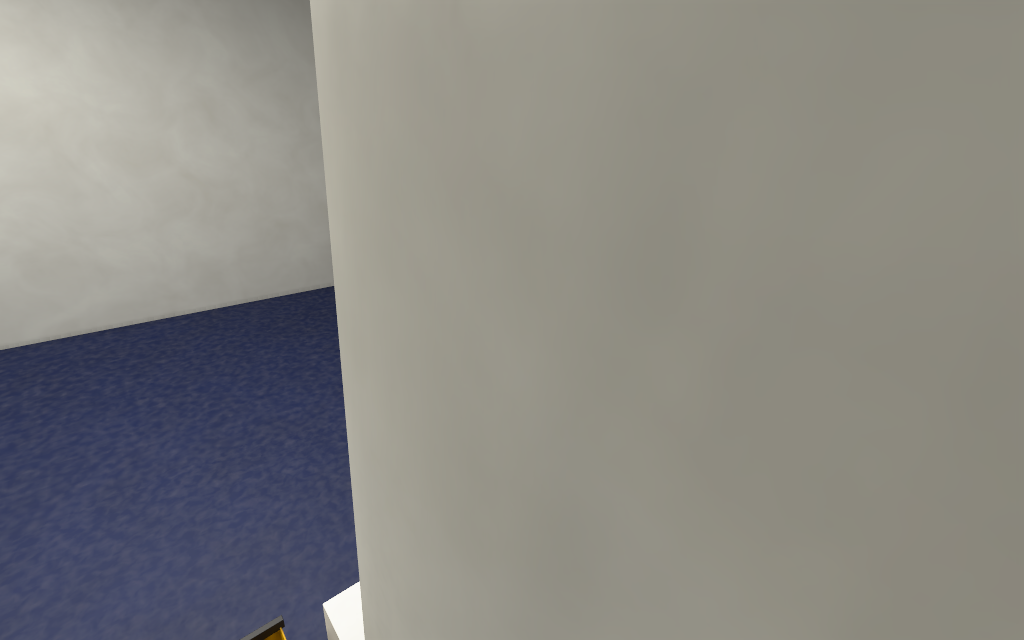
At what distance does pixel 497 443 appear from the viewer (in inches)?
7.51

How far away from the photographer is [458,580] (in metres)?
0.257

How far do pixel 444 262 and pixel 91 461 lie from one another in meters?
3.243

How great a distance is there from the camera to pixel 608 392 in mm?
137

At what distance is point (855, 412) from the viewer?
0.089m

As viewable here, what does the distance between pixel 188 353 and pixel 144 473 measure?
3.935 ft

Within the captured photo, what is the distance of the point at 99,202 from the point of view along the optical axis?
3195 millimetres

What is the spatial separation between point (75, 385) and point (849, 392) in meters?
4.063

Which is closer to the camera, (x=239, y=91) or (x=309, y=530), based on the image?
(x=309, y=530)

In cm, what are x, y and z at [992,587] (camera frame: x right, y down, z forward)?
(8.3, 4.6, 7.9)

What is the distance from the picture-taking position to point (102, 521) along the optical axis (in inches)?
84.36

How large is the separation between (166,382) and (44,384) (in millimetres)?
688

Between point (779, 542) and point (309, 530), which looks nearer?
point (779, 542)

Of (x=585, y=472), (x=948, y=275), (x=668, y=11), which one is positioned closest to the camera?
(x=948, y=275)

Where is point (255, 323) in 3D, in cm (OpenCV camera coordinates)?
(-214.2, 2.9, 382.5)

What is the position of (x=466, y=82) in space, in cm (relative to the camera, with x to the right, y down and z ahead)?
(-1.5, -7.9, 15.2)

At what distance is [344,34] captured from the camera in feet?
0.678

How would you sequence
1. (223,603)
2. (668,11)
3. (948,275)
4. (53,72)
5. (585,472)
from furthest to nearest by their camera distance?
(53,72), (223,603), (585,472), (668,11), (948,275)

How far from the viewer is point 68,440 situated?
254.2cm

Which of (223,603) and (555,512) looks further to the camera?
(223,603)

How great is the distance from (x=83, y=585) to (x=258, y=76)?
3.360 m

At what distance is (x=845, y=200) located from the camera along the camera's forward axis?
0.269ft

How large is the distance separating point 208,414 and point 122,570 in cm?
102.3
